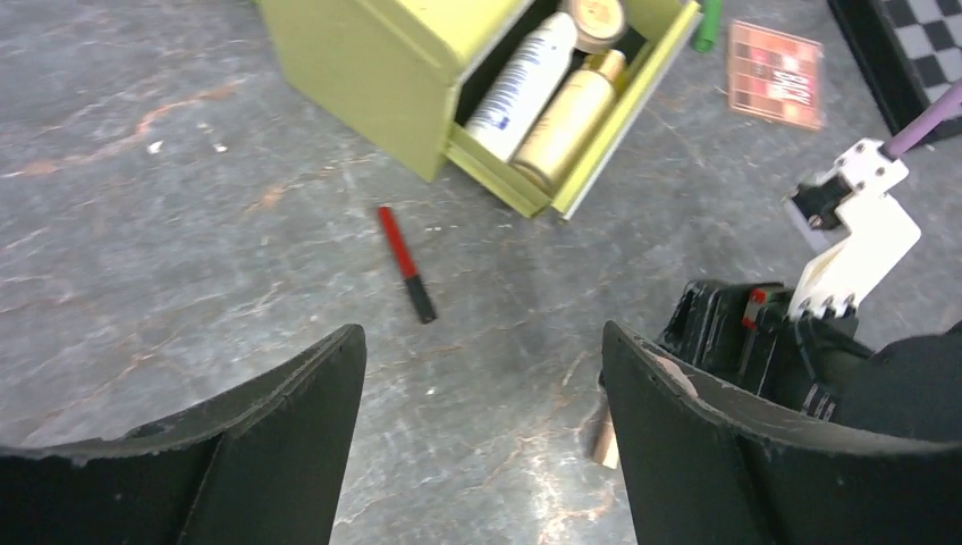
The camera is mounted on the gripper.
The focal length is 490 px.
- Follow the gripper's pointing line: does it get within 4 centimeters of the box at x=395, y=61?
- No.
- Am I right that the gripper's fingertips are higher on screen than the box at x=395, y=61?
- No.
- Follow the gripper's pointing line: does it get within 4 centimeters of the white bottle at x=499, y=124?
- No.
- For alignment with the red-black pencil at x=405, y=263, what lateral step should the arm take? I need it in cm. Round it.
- It's 6 centimeters left.
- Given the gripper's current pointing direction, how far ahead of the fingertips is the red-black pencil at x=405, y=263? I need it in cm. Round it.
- 17 centimeters or so.
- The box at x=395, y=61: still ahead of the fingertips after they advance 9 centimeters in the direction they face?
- Yes.
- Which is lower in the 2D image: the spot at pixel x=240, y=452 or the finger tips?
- In the 2D image, the spot at pixel x=240, y=452 appears lower than the finger tips.
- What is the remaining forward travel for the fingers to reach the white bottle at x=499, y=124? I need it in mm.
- 244 millimeters.
